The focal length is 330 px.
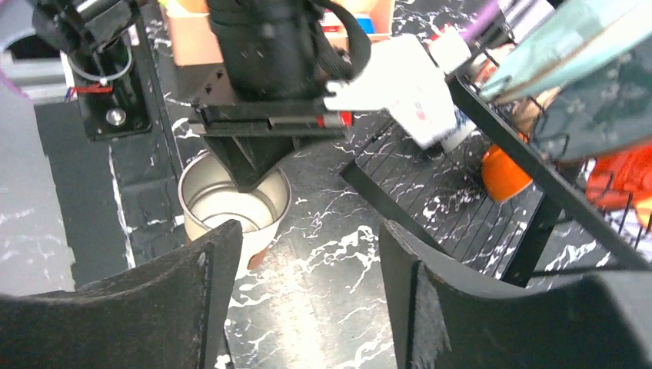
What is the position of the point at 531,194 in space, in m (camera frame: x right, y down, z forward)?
(0.359, 0.011, 0.579)

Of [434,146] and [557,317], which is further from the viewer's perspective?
[434,146]

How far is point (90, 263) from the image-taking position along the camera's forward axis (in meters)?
0.348

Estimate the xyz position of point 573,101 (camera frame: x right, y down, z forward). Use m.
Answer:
(0.216, -0.075, 0.289)

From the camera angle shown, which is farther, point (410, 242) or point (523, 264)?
point (523, 264)

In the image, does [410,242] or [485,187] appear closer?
[410,242]

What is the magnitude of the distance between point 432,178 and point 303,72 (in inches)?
15.01

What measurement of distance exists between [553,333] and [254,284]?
1.244ft

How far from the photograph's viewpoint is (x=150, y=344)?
7.3 centimetres

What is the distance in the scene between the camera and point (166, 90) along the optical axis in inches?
16.93

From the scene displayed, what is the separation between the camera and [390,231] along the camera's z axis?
5.16 inches

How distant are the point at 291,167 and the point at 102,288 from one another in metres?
0.383

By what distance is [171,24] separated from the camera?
38.0cm

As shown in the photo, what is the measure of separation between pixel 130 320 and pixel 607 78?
0.367 meters

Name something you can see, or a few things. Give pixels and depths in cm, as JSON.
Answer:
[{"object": "cup", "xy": [231, 207], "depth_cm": 27.6}, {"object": "orange rounded dish", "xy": [504, 174], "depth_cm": 47.1}]

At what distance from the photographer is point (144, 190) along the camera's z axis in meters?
0.387

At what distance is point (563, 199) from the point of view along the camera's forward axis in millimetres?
258

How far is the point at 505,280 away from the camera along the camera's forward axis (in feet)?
1.518
